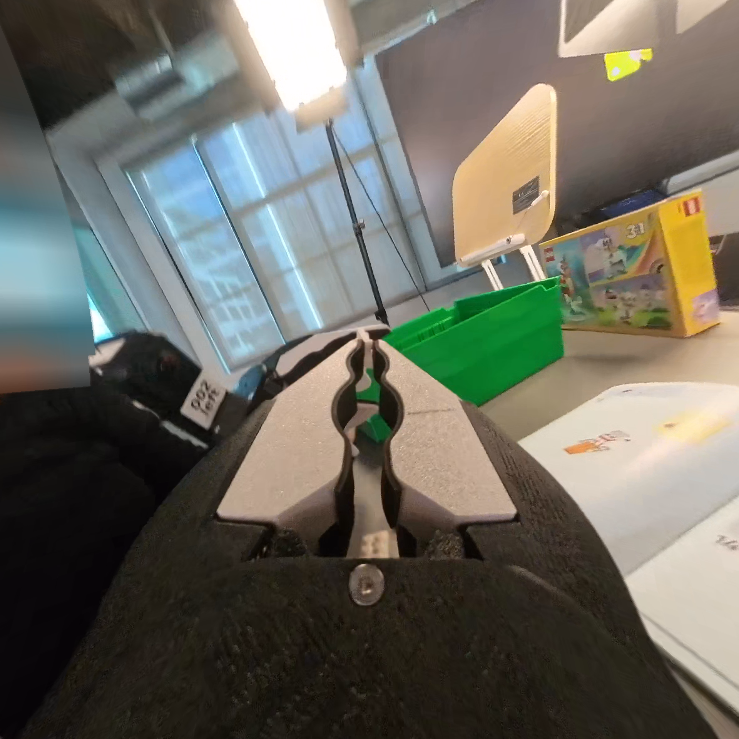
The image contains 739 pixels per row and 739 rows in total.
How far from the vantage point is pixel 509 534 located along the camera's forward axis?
0.061 m

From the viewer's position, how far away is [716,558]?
0.436 ft

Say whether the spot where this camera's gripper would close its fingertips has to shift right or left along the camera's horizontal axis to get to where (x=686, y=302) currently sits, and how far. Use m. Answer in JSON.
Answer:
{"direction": "right", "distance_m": 0.330}

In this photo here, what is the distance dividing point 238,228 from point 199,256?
0.503 metres

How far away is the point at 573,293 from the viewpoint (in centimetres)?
45.6

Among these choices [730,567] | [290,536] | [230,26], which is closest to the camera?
[290,536]

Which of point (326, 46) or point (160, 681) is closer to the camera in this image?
point (160, 681)

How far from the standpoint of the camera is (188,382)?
23.2cm

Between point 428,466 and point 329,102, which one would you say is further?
point 329,102

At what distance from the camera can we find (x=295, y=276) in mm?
3105

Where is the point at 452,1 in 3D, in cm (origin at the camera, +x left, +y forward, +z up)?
(-65.6, 245.3, 291.3)

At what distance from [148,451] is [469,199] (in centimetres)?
78.3

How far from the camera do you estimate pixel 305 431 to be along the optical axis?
0.278 ft

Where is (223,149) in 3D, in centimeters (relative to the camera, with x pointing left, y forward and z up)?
(134.8, 286.1, 203.3)

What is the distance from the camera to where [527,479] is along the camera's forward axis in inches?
2.81

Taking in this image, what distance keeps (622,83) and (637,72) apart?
0.209ft

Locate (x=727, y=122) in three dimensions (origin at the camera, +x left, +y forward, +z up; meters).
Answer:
(-1.559, 1.351, 1.076)

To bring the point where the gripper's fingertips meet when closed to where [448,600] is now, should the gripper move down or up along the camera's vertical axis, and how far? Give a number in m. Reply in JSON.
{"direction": "down", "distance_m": 0.049}

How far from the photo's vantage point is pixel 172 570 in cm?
5.6

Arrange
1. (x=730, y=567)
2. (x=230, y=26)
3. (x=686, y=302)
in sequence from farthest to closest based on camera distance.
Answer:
(x=230, y=26) > (x=686, y=302) > (x=730, y=567)

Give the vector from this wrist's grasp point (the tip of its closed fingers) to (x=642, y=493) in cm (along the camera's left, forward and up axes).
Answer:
(-14.6, 1.2, -8.0)

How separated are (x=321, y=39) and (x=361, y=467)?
3.722 ft

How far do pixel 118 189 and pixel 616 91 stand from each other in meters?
3.798

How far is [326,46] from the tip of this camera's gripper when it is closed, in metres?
1.133

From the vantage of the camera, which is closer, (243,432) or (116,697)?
(116,697)

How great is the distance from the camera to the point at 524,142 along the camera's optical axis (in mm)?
529

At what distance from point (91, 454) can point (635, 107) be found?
85.83 inches
